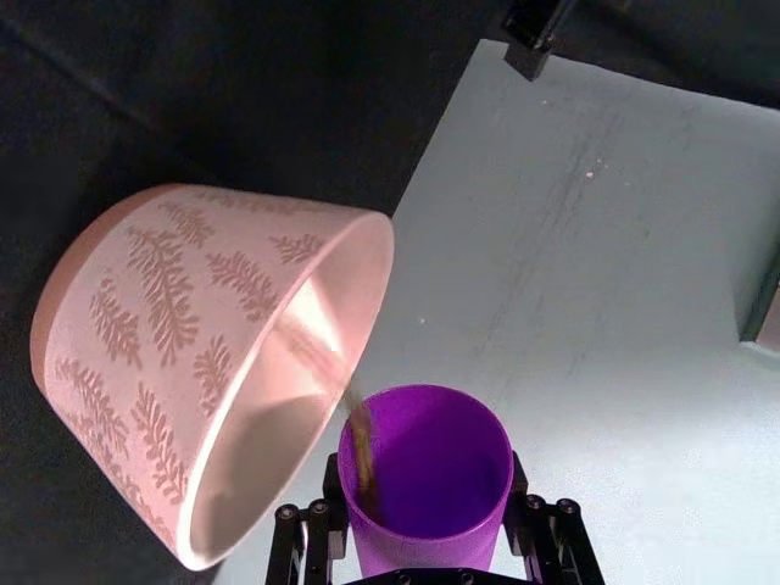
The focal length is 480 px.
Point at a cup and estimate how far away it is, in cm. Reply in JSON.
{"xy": [185, 316], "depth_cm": 12.2}
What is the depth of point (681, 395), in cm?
69.4
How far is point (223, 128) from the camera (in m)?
0.191
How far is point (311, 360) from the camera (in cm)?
23.6
